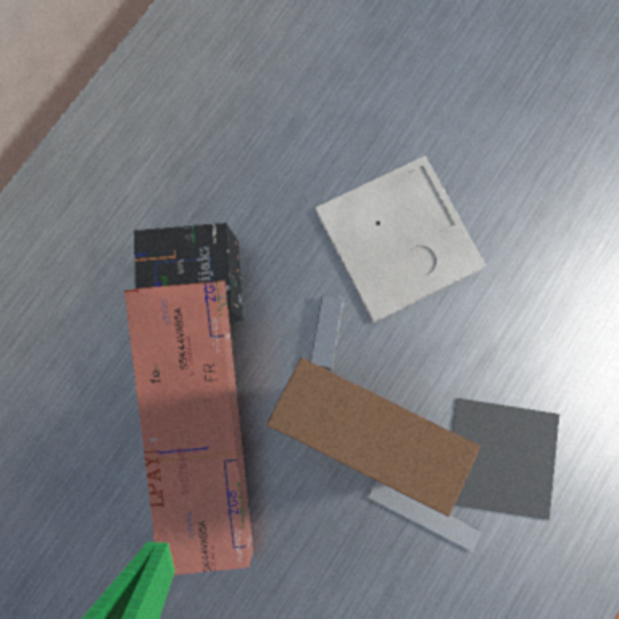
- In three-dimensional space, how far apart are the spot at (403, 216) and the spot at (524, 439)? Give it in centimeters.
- 22.9cm.
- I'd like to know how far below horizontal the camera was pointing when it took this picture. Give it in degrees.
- 79°.
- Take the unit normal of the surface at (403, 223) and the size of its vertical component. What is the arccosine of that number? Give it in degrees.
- 0°.
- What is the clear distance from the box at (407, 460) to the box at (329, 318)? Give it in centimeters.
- 1.2cm.
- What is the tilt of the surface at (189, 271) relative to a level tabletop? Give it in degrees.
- 0°.
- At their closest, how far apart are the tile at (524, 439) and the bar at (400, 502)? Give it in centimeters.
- 0.6cm.
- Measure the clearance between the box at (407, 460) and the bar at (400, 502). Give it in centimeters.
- 1.3cm.
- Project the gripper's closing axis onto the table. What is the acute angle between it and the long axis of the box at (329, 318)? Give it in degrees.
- 83°.
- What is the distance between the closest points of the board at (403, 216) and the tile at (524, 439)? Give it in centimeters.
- 9.5cm.
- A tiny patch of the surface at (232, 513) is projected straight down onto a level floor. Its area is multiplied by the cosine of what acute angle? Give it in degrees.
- 15°.
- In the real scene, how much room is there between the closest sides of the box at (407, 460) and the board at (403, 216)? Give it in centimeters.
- 6.8cm.
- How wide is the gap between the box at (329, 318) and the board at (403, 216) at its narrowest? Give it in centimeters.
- 1.5cm.
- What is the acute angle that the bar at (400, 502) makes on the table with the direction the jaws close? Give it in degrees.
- 25°.
